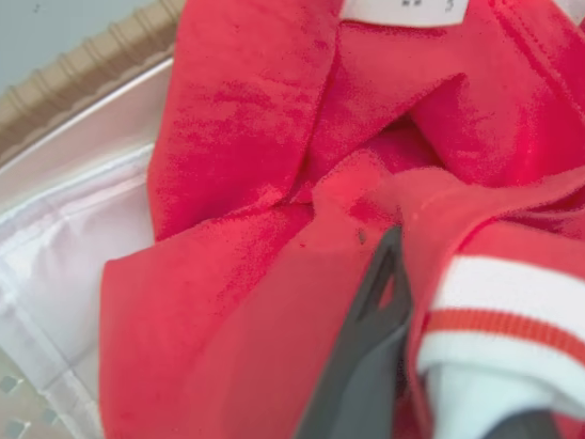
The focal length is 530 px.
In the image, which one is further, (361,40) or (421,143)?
(421,143)

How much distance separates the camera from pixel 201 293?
0.487 ft

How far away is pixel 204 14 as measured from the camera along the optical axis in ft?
0.396

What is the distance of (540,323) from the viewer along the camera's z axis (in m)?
0.063

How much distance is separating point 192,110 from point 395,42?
52 mm

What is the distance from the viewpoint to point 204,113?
0.443 ft

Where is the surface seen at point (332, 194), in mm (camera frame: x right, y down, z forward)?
(11, -7, 140)

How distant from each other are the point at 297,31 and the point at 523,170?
0.255 ft

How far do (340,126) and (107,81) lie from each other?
56 mm

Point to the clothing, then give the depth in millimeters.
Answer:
[262,114], 134 millimeters

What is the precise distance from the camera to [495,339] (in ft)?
0.210

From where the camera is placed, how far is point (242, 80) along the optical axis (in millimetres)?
127

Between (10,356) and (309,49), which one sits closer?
(309,49)

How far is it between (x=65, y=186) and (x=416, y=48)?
0.320ft

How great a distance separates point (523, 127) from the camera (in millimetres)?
143

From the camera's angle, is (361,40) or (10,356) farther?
(10,356)

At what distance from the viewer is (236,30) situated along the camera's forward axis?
0.120 meters

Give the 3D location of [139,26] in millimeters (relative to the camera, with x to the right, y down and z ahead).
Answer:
(-34, -44, 127)
